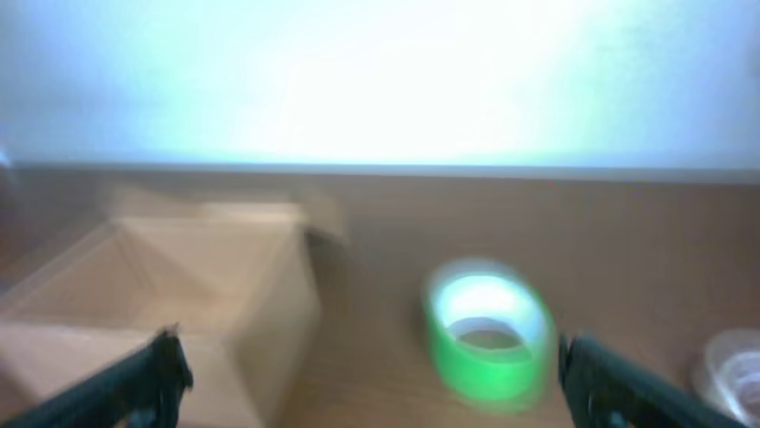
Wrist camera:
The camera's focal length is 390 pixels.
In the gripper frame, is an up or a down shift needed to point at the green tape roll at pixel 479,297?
down
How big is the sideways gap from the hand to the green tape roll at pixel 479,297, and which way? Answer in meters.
right 0.089
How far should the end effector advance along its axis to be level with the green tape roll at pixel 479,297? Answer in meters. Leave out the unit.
0.208
